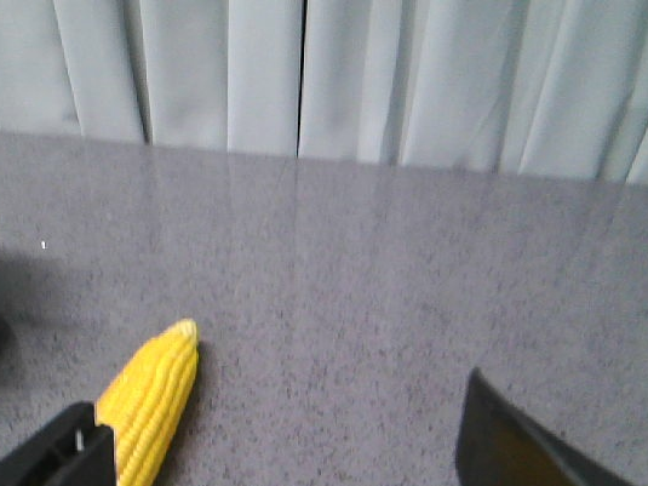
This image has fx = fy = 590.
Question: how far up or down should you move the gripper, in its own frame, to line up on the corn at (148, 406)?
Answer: Move 11.5 cm down.

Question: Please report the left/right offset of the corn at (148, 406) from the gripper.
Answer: Something like 7.4 cm to the left.

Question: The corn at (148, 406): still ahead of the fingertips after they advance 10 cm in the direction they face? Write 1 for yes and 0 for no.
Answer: 1

